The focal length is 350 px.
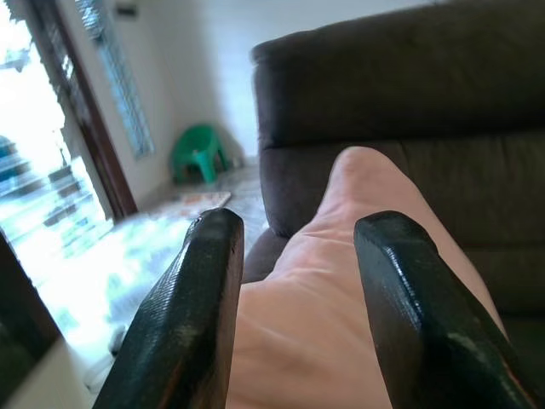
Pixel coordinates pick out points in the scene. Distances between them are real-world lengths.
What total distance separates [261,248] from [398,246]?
61.6 centimetres

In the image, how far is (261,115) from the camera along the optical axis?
73.4cm

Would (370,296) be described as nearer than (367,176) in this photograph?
Yes

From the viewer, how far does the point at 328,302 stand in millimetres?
233

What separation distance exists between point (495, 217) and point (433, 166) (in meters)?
0.13

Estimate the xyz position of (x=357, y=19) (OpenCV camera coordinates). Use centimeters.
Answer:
(15.7, -34.8, 65.3)

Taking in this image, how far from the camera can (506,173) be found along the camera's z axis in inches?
22.14

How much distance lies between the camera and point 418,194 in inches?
16.09

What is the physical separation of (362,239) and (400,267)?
1.04 inches

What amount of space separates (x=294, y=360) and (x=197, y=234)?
13.2 cm

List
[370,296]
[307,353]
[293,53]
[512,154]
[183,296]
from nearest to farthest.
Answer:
[183,296], [370,296], [307,353], [512,154], [293,53]

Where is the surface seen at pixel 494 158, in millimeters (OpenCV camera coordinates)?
(365, -71, 567)

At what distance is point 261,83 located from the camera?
28.55 inches

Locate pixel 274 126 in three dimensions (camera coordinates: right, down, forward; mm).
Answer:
(0, -155, 709)

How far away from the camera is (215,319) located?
59 mm

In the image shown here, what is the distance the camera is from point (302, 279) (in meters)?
0.26

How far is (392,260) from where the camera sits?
7.2 centimetres

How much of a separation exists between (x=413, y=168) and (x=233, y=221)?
1.857ft

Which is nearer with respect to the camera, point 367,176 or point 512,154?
point 367,176

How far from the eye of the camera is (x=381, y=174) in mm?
398

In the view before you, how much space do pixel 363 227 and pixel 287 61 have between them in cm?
66.1

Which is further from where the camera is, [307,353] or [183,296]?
[307,353]

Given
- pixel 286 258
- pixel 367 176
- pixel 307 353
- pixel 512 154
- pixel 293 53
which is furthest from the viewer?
pixel 293 53
